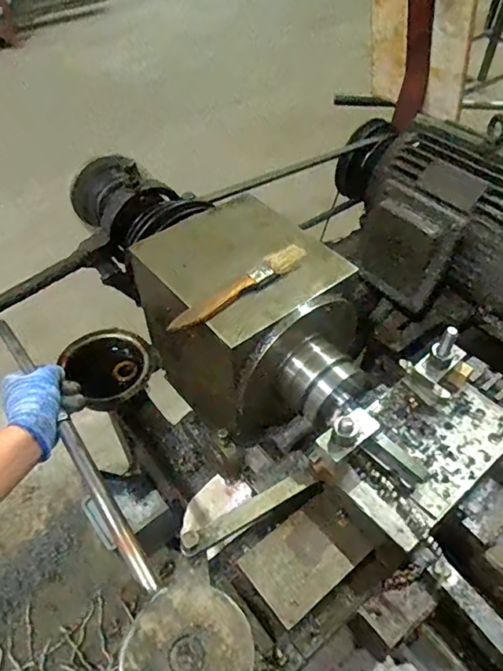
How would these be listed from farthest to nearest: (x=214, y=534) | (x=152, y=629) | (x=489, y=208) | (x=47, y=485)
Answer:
(x=47, y=485) > (x=489, y=208) > (x=214, y=534) > (x=152, y=629)

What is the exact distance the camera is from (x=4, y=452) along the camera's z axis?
474mm

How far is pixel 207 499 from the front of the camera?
617 millimetres

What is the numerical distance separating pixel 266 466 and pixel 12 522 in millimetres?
1139

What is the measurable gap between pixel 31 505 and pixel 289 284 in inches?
48.82

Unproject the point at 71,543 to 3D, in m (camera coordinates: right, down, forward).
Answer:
(-0.468, 0.540, 1.285)

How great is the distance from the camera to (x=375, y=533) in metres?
0.438

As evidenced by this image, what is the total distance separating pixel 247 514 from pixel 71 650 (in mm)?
990

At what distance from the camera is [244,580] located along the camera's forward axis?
0.434 meters

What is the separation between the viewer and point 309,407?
0.442 metres

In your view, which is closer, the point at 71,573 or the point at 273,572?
the point at 273,572

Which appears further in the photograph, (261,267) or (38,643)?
(38,643)

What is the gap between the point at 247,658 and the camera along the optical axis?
0.371m

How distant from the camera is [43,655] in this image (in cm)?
112.7

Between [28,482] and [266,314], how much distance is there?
121.7cm

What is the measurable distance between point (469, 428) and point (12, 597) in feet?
3.996

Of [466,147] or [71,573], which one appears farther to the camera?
[71,573]

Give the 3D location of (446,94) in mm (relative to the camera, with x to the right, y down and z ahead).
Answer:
(329, -408, 837)

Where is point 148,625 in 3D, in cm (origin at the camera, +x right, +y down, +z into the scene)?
(-8.1, 22.7, 38.7)

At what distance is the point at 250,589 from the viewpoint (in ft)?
1.406

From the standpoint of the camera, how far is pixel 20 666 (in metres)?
1.111

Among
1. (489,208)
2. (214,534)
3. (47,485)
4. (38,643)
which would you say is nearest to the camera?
(214,534)

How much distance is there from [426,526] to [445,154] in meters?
0.474
